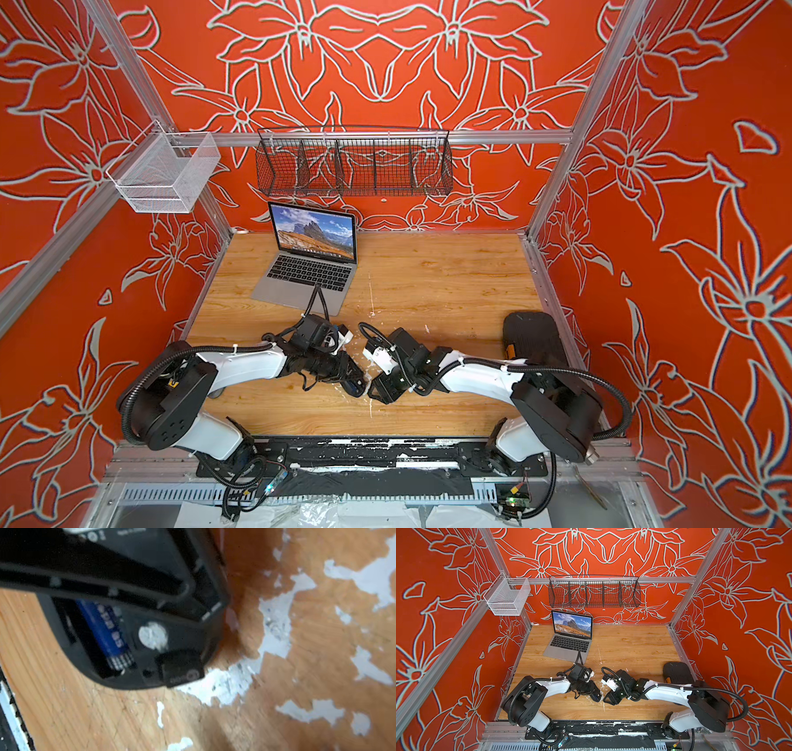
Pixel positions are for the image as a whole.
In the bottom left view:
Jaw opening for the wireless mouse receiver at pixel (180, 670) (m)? 0.014
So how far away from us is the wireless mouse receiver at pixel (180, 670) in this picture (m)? 0.104
